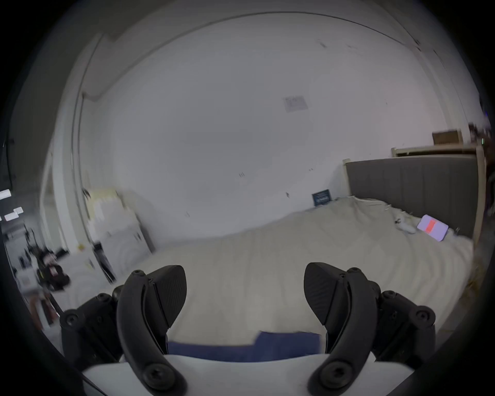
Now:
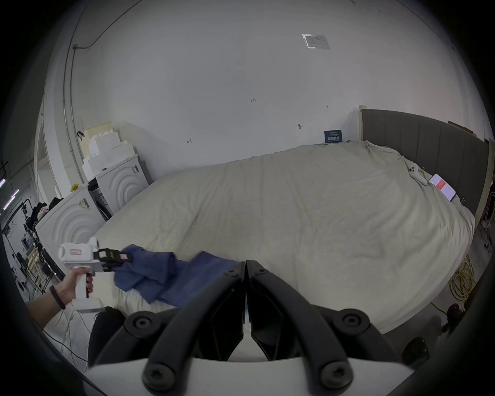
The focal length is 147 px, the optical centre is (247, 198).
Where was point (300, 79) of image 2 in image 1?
[283, 148]
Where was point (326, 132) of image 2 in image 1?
[313, 195]
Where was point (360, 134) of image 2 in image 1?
[347, 188]
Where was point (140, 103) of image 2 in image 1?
[141, 173]
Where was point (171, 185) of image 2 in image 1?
[170, 258]
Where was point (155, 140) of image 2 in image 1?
[156, 211]
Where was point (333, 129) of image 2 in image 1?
[321, 190]
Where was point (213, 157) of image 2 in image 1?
[210, 230]
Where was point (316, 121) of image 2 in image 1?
[302, 186]
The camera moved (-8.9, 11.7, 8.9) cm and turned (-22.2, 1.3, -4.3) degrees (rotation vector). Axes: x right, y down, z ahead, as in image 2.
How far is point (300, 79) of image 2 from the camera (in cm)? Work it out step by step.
In image 1: (283, 148)
Lens distortion: too large to triangulate
Depth ≈ 89.1 cm
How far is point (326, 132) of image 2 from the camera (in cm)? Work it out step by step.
In image 1: (313, 195)
Lens distortion: too large to triangulate
Depth ≈ 109.0 cm
